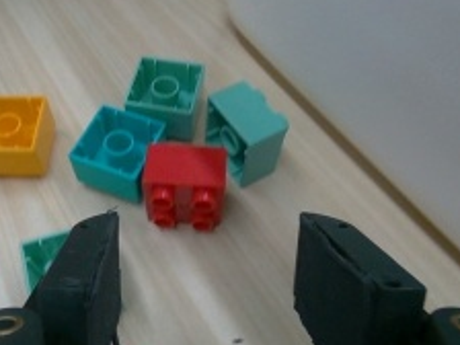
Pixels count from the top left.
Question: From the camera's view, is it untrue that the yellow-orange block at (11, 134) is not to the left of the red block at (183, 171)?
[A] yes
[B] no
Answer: [A] yes

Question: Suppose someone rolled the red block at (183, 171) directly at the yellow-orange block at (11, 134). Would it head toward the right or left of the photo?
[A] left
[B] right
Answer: [A] left

